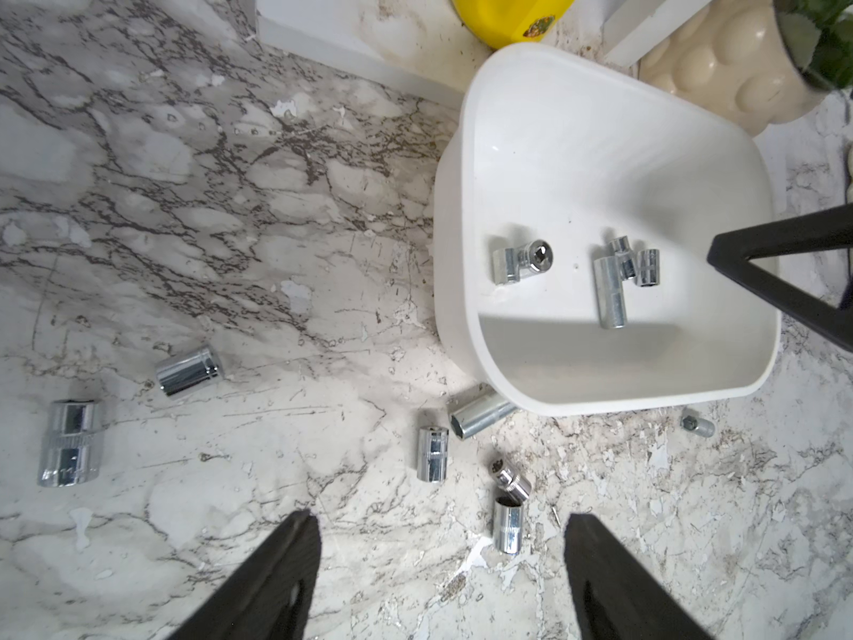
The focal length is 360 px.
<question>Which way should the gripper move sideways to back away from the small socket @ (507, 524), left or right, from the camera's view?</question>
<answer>left</answer>
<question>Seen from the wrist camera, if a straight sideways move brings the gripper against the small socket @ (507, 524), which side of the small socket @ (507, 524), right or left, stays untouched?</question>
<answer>right</answer>
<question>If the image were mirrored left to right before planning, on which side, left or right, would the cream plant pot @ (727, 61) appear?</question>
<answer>left</answer>
